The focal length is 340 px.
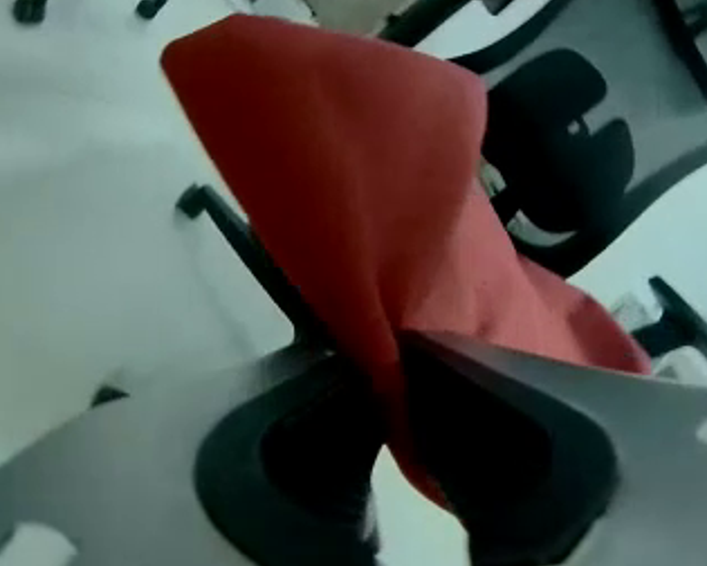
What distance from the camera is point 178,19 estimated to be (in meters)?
0.74

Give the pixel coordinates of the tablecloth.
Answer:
(337,167)

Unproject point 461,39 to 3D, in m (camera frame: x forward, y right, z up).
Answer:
(1.660, 0.683, 1.497)

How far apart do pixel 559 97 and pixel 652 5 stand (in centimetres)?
27.4

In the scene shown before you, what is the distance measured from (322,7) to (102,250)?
2042mm

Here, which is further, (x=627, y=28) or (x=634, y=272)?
(x=634, y=272)

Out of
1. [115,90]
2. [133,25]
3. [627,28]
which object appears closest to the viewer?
[627,28]

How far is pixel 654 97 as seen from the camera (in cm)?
39.4

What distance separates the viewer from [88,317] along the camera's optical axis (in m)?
0.39

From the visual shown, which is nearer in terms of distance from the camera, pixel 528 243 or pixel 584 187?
pixel 584 187

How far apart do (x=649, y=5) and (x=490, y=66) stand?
1.152 feet

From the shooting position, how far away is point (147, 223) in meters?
0.51

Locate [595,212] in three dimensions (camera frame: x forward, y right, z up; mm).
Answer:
(497, 421, 98)

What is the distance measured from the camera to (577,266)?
54.9 centimetres

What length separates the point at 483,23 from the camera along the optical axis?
1.56m

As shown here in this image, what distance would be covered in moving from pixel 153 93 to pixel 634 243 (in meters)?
2.38

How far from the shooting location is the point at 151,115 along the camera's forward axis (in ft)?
1.90

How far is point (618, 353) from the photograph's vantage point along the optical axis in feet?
0.98
